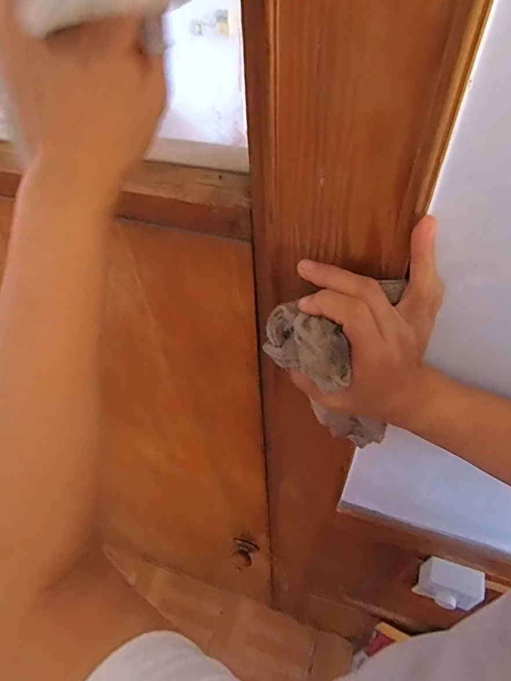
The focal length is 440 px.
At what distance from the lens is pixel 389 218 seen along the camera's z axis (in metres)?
0.30

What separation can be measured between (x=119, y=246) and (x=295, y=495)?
1.689 feet

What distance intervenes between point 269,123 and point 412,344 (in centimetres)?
19.1

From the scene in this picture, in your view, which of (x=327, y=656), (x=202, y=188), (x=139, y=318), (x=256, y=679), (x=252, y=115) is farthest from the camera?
(x=256, y=679)

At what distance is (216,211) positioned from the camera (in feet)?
1.18

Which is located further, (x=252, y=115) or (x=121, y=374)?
(x=121, y=374)

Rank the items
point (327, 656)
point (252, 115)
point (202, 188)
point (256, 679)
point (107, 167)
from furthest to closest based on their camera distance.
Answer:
point (256, 679) → point (327, 656) → point (202, 188) → point (252, 115) → point (107, 167)

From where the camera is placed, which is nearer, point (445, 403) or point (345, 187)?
point (345, 187)

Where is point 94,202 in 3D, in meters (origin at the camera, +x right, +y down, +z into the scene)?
(-0.092, -0.079, 0.254)

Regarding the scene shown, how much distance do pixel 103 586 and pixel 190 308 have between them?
0.29 metres

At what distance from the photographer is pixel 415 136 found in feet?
0.84

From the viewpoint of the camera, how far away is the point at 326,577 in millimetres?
1182

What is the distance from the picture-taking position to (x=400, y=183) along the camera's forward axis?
0.28 m

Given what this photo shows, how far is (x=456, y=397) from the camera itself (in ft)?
1.22

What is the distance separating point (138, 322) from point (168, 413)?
223mm

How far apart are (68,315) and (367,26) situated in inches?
8.72

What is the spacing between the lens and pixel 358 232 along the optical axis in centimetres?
32.0

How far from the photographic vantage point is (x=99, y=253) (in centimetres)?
26.3

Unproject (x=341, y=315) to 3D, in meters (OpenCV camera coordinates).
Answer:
(0.060, -0.018, 0.312)

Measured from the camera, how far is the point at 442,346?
38.5 cm

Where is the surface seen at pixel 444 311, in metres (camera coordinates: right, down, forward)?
(0.152, -0.024, 0.358)

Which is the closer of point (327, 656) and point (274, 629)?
point (327, 656)

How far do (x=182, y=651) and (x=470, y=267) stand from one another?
0.30 metres
